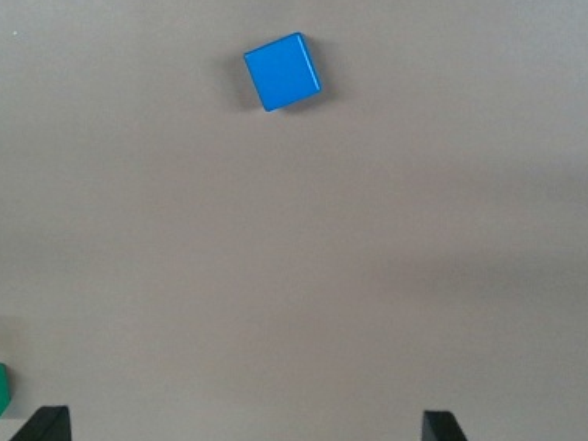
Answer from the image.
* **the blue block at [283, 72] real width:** 47 mm
